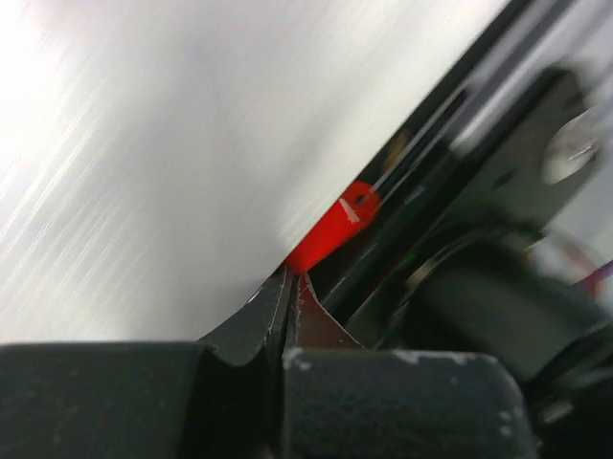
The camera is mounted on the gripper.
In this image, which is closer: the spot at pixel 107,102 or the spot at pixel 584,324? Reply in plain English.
The spot at pixel 107,102 is closest.
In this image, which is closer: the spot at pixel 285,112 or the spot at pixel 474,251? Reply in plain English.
The spot at pixel 285,112 is closest.
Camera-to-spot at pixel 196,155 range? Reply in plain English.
9.5 centimetres, roughly.
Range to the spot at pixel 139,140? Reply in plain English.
About 8.8 centimetres.
